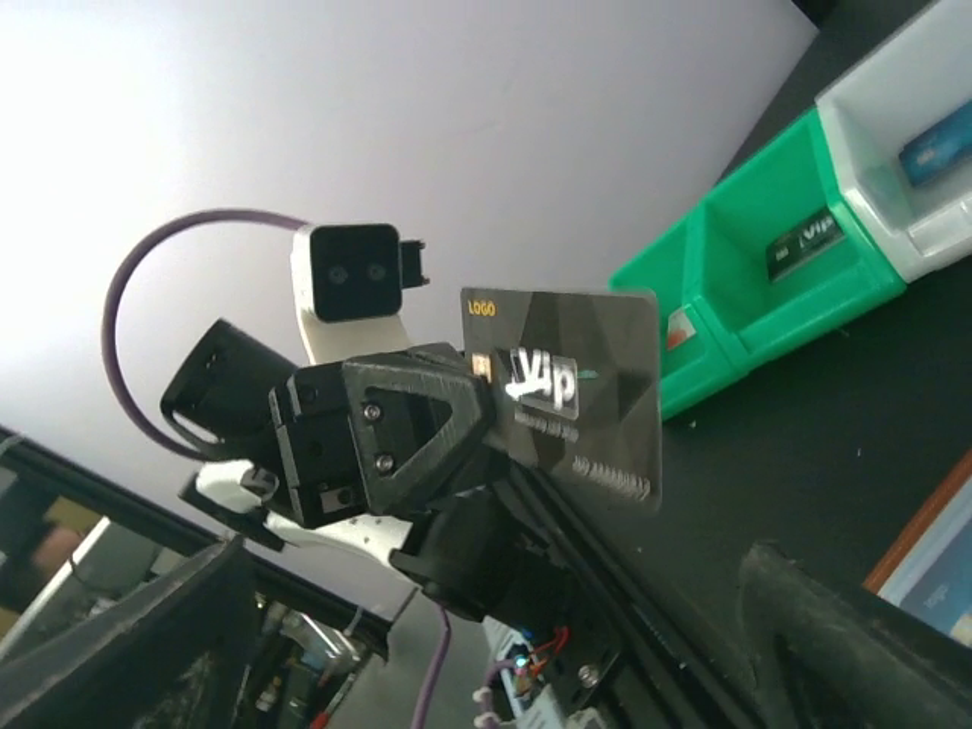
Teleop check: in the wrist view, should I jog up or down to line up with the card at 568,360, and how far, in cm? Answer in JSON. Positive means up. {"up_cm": 0.2}
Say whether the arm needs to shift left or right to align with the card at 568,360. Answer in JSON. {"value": "right"}
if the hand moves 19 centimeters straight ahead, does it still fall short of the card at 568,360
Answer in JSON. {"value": false}
